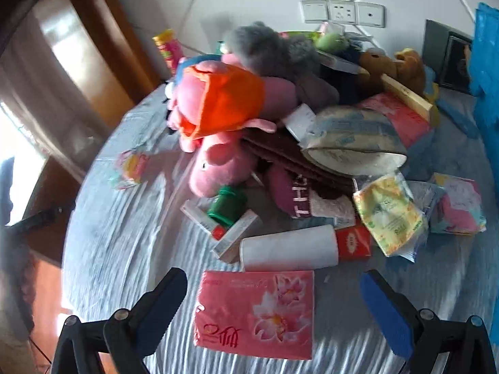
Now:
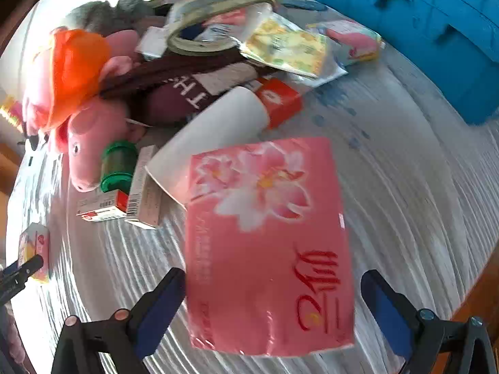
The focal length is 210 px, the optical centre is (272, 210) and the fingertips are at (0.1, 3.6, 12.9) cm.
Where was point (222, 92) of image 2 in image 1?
[321, 218]
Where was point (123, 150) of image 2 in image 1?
[236, 200]
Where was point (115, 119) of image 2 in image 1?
[243, 166]
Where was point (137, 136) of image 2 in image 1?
[253, 184]
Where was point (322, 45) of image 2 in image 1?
[414, 229]
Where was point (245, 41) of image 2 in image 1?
[360, 190]
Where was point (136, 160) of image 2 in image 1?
[241, 216]
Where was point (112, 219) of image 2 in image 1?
[204, 230]
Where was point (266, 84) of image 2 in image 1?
[358, 226]
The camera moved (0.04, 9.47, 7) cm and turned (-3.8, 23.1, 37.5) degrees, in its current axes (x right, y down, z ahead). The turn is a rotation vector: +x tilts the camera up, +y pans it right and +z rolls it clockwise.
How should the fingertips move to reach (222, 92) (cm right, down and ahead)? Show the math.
In image 1: (321, 218)
Lens distortion: too large to triangulate
Estimated depth ≈ 16.0 cm
Right of the camera ≈ -4.4 cm
Down from the camera ≈ -10.4 cm
From the fingertips = (right, down, depth) - fingertips = (-4.4, -10.4, 16.0) - (0.1, 3.6, 12.9) = (-4.5, -14.0, 3.1) cm
Between the fingers? no
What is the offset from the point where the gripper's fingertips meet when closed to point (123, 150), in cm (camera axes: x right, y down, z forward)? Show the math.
In image 1: (236, 200)
Lens distortion: too large to triangulate
Estimated depth ≈ 15.8 cm
Right of the camera ≈ -14.3 cm
Down from the camera ≈ -5.7 cm
From the fingertips = (right, down, depth) - fingertips = (-14.3, -5.7, 15.8) - (0.1, 3.6, 12.9) = (-14.4, -9.3, 2.9) cm
Between the fingers? no
